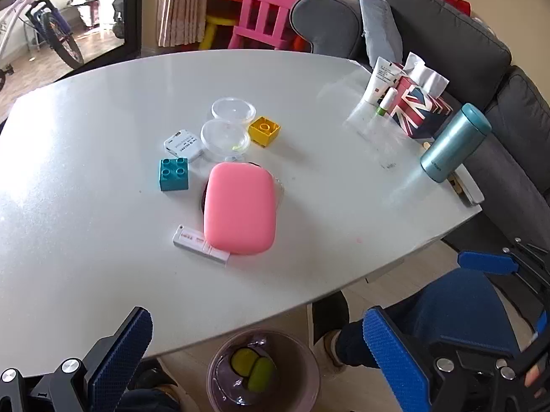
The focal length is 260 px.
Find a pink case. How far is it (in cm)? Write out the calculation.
Location: (239, 208)
Endpoints: (204, 205), (276, 211)
Apparent span = √((276 - 204)² + (211 - 205)²) = 72 px
Physical span ≈ 6.9 cm
Depth = focal length × physical span / apparent span = 260 × 6.9 / 72 = 24.9 cm
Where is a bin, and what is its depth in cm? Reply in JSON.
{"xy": [263, 383], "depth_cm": 55.9}
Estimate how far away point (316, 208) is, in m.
0.301
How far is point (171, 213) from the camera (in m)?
0.261
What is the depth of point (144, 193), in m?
0.265
